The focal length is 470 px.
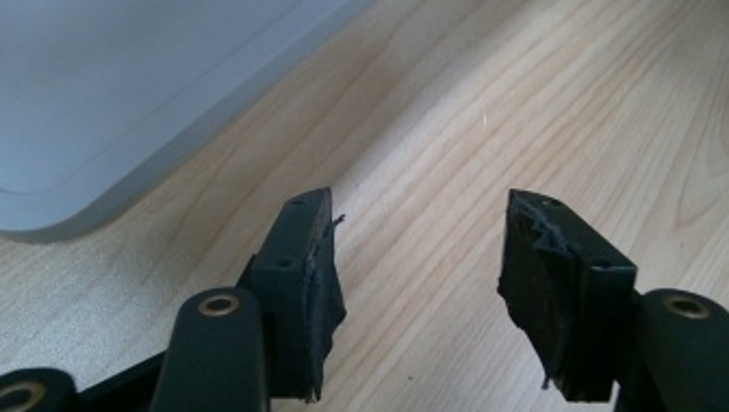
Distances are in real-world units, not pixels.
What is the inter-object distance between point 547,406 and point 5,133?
0.170 m

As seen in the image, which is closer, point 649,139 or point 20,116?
point 20,116

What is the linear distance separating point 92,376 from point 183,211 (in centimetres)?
4.8

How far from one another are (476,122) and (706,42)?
0.126 m

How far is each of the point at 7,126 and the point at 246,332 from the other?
0.104m

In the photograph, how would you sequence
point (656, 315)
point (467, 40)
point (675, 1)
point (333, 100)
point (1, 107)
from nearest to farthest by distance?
point (656, 315)
point (1, 107)
point (333, 100)
point (467, 40)
point (675, 1)

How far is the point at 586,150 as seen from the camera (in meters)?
0.173

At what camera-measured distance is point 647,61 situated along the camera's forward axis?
0.195 meters

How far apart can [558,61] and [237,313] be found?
165 millimetres

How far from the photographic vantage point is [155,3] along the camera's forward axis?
0.145 m

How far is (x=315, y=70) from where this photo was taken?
15.9 centimetres

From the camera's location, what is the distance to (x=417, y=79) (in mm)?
167

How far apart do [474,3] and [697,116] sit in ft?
0.340

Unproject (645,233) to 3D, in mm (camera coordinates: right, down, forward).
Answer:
(102, 10, 168)

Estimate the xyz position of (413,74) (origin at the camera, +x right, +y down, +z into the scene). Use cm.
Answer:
(1.7, -4.6, 16.7)

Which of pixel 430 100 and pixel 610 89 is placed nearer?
pixel 430 100

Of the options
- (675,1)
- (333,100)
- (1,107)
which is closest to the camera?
(1,107)

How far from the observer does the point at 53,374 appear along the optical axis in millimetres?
59

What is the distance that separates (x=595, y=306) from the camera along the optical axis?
73 millimetres

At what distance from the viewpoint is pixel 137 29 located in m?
0.141

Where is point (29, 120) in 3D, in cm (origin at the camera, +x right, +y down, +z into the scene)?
(-8.8, -2.3, 12.6)

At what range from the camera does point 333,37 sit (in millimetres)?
164

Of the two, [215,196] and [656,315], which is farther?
[215,196]
